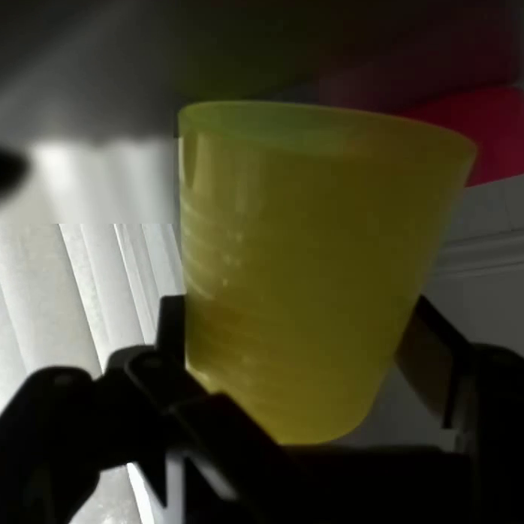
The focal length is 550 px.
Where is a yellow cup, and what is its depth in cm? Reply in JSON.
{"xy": [308, 246], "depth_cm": 11.5}
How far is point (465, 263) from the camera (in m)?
1.109
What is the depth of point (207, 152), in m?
0.119
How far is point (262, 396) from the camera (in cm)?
13.8
